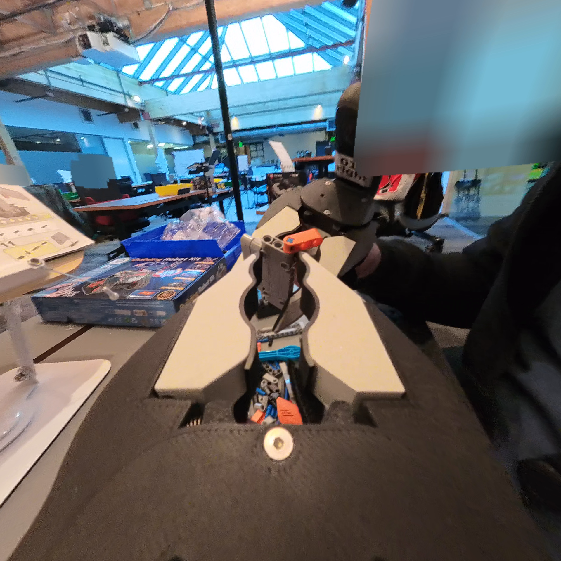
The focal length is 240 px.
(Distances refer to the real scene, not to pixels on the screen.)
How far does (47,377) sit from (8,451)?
0.112m

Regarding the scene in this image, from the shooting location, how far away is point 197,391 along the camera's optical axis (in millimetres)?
63

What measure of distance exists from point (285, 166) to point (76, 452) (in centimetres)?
240.9

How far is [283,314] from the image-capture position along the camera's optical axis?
0.558 feet

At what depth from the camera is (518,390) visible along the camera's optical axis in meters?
0.212

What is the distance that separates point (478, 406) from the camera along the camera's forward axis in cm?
24.5

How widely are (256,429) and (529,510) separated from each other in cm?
27.5

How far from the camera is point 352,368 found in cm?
6.9

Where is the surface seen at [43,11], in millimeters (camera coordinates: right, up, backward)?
(-3538, 4023, -3520)

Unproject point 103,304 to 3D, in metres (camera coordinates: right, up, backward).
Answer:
(-0.327, -0.045, -0.435)

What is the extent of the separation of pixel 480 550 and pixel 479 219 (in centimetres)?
449.5

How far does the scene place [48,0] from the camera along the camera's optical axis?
3.099 meters

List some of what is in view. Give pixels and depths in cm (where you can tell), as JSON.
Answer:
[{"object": "kit box", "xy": [121, 291]}, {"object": "orange two-hole connector", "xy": [302, 243], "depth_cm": 13.4}, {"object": "grey block assembly", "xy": [274, 273], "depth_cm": 15.3}]

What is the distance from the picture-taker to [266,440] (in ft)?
0.166

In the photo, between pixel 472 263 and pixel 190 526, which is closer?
pixel 190 526

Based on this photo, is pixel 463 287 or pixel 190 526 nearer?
pixel 190 526

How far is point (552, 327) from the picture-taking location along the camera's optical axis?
19.3cm

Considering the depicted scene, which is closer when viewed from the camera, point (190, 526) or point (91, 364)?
point (190, 526)
